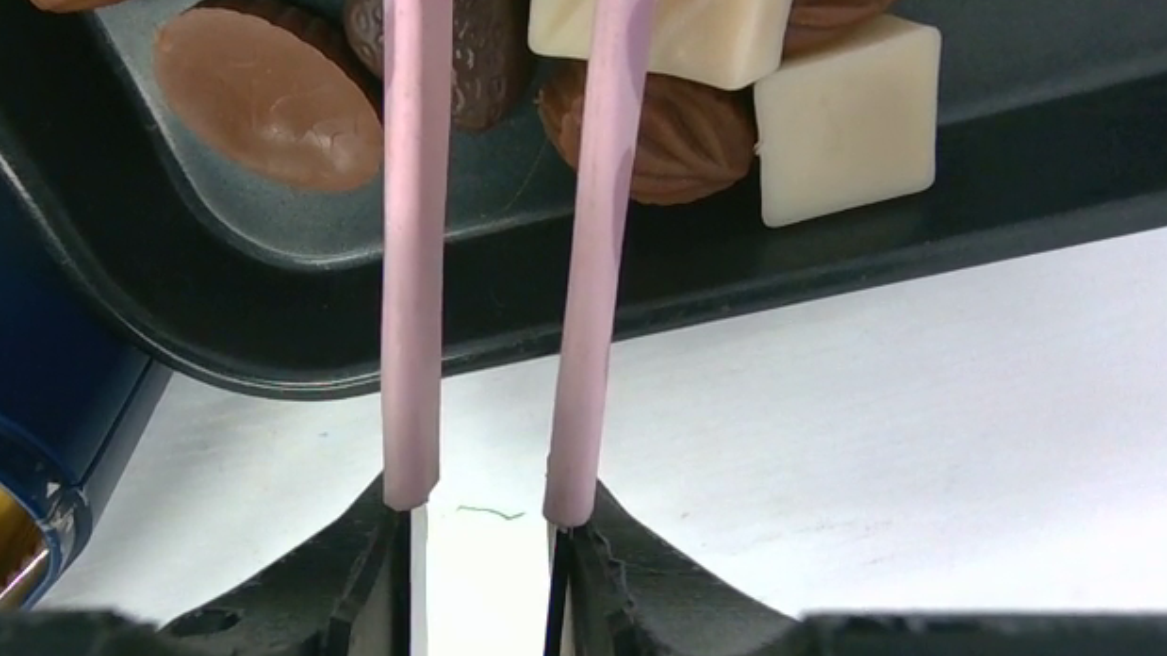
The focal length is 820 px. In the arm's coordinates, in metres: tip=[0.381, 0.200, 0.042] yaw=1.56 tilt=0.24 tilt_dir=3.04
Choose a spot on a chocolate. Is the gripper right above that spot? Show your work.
Chocolate: pixel (266, 87)
Where the gripper would land: (483, 355)
Offset right in the picture: about -0.032 m
Offset up in the picture: about 0.064 m
Picture right, in the arm's axes = (cos(yaw), sin(yaw)) = (cos(1.56), sin(1.56)) = (0.011, 1.000)
Picture up, in the arm's axes = (-sin(yaw), cos(yaw)) = (-1.000, 0.011)
Move = offset right * picture right + offset up * picture up = -0.032 * (0.011, 1.000) + 0.064 * (-1.000, 0.011) = (-0.064, -0.031) m
Target = tip + move = (0.381, 0.200) + (-0.064, -0.031) = (0.317, 0.169) m
Length of the move = sqrt((-0.064)^2 + (-0.031)^2) = 0.071 m
Lined up (within 0.02 m)? 0.071 >= 0.02, so no
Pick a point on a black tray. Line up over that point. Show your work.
Black tray: pixel (1117, 21)
Where the gripper would land: (483, 355)
Offset right in the picture: about 0.105 m
Offset up in the picture: about 0.069 m
Picture right, in the arm's axes = (cos(yaw), sin(yaw)) = (cos(1.56), sin(1.56)) = (0.011, 1.000)
Picture up, in the arm's axes = (-sin(yaw), cos(yaw)) = (-1.000, 0.011)
Move = offset right * picture right + offset up * picture up = 0.105 * (0.011, 1.000) + 0.069 * (-1.000, 0.011) = (-0.068, 0.106) m
Target = tip + move = (0.381, 0.200) + (-0.068, 0.106) = (0.313, 0.306) m
Length of the move = sqrt((-0.068)^2 + 0.106^2) = 0.126 m
Lined up to begin with (within 0.02 m)? 0.126 >= 0.02, so no
